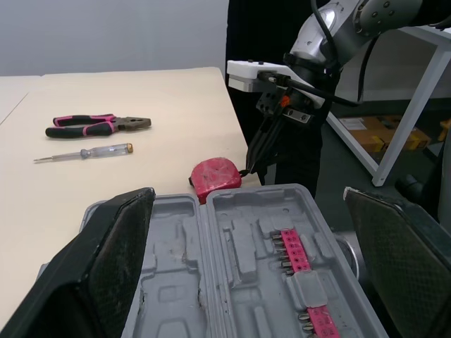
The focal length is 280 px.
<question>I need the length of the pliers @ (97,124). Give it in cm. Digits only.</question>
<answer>15.2</answer>
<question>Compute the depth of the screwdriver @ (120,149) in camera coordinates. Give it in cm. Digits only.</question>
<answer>39.2</answer>
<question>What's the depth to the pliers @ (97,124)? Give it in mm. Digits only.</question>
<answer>423</answer>
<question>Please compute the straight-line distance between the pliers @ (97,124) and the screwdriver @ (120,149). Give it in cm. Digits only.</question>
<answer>6.9</answer>
